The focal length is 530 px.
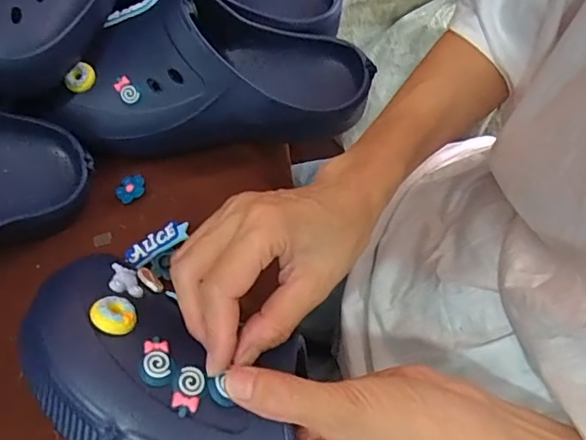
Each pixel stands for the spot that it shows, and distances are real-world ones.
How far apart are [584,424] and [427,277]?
6.77 inches

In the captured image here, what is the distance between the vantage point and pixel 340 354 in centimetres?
48.8

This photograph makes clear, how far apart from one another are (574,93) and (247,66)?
0.872 feet

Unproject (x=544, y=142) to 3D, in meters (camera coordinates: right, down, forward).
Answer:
(0.150, -0.048, 0.328)

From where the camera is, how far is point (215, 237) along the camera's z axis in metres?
0.27

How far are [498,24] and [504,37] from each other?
0.01m

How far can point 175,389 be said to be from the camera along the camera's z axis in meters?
0.26

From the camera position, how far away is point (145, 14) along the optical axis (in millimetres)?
409

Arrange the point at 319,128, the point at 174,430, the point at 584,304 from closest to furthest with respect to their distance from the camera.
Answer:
1. the point at 174,430
2. the point at 584,304
3. the point at 319,128

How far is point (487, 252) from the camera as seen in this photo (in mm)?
411

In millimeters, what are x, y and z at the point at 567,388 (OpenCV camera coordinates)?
(141, 86, 293)

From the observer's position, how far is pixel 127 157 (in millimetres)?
436

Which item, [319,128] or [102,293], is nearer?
[102,293]

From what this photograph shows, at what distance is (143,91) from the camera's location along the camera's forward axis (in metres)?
0.41

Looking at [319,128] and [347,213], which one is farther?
[319,128]

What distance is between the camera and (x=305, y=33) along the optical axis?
46.1cm

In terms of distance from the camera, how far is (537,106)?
346mm

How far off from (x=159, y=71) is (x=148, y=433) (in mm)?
265

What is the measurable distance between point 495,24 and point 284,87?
0.586 ft

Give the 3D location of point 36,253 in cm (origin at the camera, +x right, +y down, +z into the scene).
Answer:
(-20.4, 2.5, 40.8)

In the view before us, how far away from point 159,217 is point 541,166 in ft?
0.92

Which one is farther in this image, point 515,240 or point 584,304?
point 515,240

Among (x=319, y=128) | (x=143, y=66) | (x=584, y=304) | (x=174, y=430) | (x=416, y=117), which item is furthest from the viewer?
(x=319, y=128)
